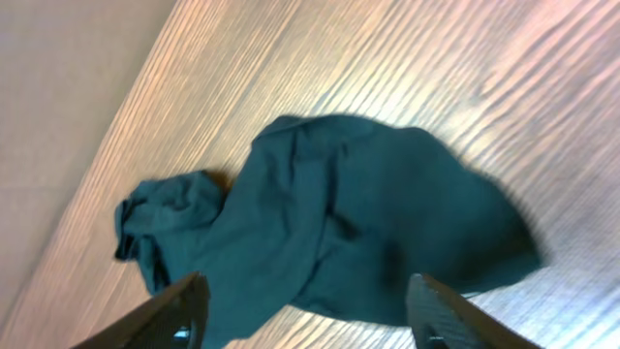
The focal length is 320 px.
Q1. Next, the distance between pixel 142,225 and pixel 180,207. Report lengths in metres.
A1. It's about 0.066 metres.

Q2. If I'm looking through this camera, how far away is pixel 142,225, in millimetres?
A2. The camera is 357 millimetres from pixel 142,225.

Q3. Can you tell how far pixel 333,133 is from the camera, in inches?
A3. Depth: 12.2 inches.

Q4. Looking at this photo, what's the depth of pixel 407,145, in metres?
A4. Approximately 0.288 metres.

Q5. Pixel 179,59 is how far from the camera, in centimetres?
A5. Somewhere near 40.5 centimetres.

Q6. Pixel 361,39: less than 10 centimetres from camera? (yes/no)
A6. No

